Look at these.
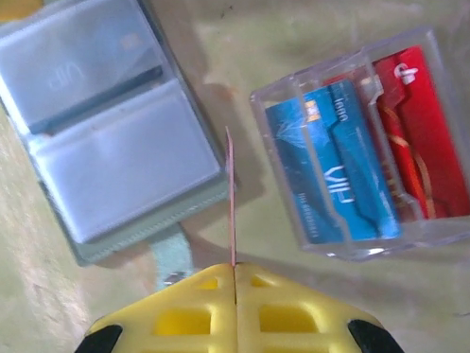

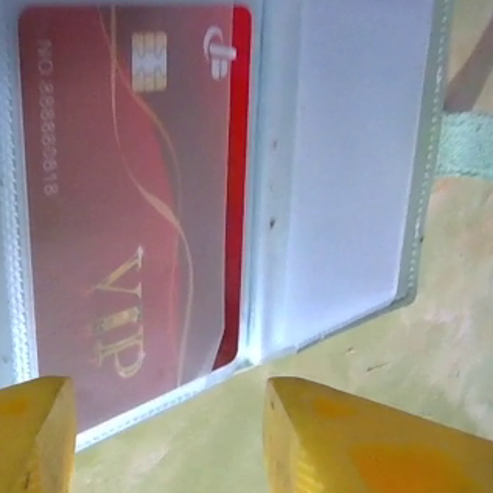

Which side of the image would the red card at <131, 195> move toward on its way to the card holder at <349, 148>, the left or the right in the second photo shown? right
